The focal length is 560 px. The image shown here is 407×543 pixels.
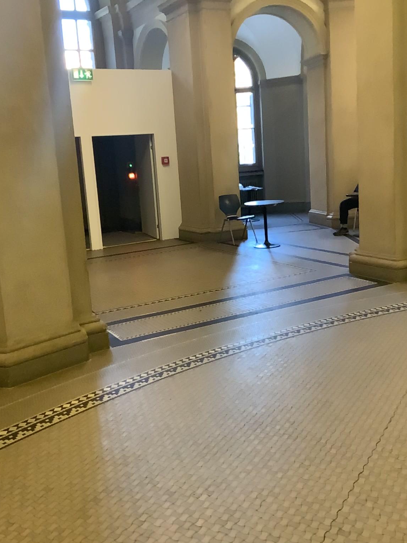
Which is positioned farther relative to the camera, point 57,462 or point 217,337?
point 217,337

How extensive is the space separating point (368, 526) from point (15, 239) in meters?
2.91

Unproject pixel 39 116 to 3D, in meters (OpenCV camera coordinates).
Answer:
(-1.20, -1.13, 4.06)

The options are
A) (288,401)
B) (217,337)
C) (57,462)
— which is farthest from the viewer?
(217,337)

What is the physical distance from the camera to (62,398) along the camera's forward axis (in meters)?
3.74

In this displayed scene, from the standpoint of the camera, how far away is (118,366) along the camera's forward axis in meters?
4.25

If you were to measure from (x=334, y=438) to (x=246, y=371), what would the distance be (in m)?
1.07

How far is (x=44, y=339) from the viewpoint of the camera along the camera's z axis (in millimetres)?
4290

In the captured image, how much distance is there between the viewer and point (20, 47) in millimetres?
3891

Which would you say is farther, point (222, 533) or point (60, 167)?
point (60, 167)

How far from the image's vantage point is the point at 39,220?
4156 millimetres

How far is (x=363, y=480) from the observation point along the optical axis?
2.65 m

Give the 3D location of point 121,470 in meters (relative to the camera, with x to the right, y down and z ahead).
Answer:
(-0.41, 0.99, 2.87)

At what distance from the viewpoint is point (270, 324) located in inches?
196

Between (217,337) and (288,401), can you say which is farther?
(217,337)

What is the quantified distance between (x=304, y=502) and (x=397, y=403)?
1.12 meters

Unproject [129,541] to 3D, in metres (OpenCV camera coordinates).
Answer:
(-0.30, 1.09, 2.34)

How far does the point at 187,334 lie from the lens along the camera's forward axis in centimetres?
482

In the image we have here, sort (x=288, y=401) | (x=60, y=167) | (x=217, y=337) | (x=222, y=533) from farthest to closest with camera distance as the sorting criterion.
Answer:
1. (x=217, y=337)
2. (x=60, y=167)
3. (x=288, y=401)
4. (x=222, y=533)

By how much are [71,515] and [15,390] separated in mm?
1613

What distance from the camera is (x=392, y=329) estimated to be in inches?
182

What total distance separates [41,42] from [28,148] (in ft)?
2.55

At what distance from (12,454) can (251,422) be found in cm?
133
